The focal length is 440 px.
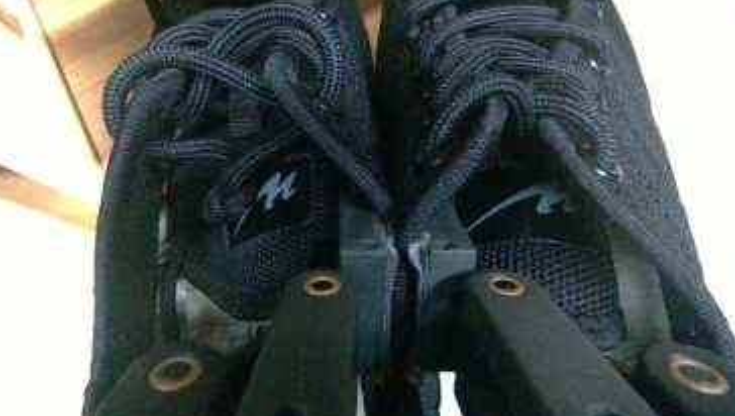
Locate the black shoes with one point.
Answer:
[364,112]

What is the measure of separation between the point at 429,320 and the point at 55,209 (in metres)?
0.165

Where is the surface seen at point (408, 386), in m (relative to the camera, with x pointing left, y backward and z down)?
(-0.008, -0.087, 0.035)

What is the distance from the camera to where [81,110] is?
0.225 meters

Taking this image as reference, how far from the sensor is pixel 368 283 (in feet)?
0.261

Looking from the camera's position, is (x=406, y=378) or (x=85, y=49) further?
(x=85, y=49)

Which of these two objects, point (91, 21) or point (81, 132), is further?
point (91, 21)

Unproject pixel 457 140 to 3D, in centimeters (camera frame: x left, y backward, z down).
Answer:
(-1.8, -8.7, -1.3)

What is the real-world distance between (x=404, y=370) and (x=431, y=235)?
0.092ft

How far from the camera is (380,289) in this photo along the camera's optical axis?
80 mm

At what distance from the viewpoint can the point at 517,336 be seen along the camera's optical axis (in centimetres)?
6.2

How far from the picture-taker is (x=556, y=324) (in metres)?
0.065

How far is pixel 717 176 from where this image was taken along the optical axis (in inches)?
8.24

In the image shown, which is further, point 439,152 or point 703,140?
point 703,140

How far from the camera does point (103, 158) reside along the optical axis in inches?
8.50

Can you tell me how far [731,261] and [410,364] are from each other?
0.187 metres

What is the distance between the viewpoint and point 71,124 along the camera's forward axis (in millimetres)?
219

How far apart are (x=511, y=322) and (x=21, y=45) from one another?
0.293m
